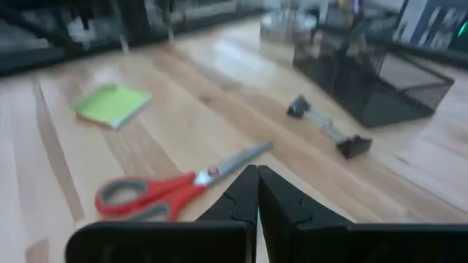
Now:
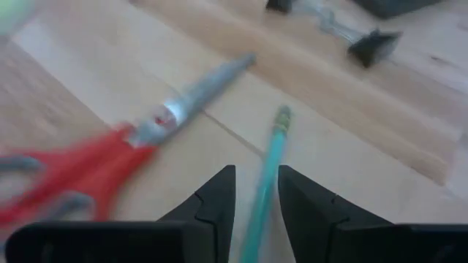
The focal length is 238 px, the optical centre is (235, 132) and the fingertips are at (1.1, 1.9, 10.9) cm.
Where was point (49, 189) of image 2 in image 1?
[149, 199]
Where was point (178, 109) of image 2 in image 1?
[222, 168]
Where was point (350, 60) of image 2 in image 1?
[336, 152]
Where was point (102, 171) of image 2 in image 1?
[177, 194]
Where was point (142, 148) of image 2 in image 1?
[199, 186]
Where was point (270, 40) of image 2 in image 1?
[286, 134]
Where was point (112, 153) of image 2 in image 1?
[184, 186]
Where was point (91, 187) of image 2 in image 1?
[170, 202]
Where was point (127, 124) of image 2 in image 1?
[193, 172]
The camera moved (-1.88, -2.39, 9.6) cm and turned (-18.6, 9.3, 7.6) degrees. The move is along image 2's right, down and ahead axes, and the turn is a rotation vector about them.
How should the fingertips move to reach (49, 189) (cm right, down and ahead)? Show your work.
In image 1: (149, 199)
Lens distortion: small
Corrected for the turn = (149, 199) rotated by (18.6, -9.3, -7.6) degrees = (112, 136)
Parallax in x = 112 - 49 = 63 px
Pixels from centre = 112 - 235 = -123 px
Depth = (focal length · move right - pixels from centre · move ahead) / parallax = (238 · (-1.88) - (-123) · 9.6) / 63 = (-447.44 - (-1180.8)) / 63 = 733.36 / 63 = 11.6 cm
Right of the camera = (x - centre x) · depth / focal length = (49 - 235) · 11.6 / 238 = -9.1 cm
Down from the camera = (y - centre y) · depth / focal length = (189 - 132) · 11.6 / 238 = 2.8 cm
Offset = (right, down, depth) - fingertips = (-9.1, 2.8, 11.6) - (1.1, 1.9, 10.9) = (-10.2, 0.9, 0.7) cm
Between the fingers? no
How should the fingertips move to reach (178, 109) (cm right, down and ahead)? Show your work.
In image 1: (222, 168)
Lens distortion: small
Corrected for the turn = (222, 168) rotated by (18.6, -9.3, -7.6) degrees = (182, 94)
Parallax in y = 94 - 109 = -15 px
Pixels from centre = 94 - 132 = -38 px
Depth = (focal length · move down - pixels from centre · move ahead) / parallax = (238 · (-2.39) - (-38) · 9.6) / (-15) = (-568.82 - (-364.8)) / (-15) = -204.02 / (-15) = 13.6 cm
Right of the camera = (x - centre x) · depth / focal length = (178 - 235) · 13.6 / 238 = -3.3 cm
Down from the camera = (y - centre y) · depth / focal length = (109 - 132) · 13.6 / 238 = -1.3 cm
Offset = (right, down, depth) - fingertips = (-3.3, -1.3, 13.6) - (1.1, 1.9, 10.9) = (-4.4, -3.2, 2.7) cm
Between the fingers? no
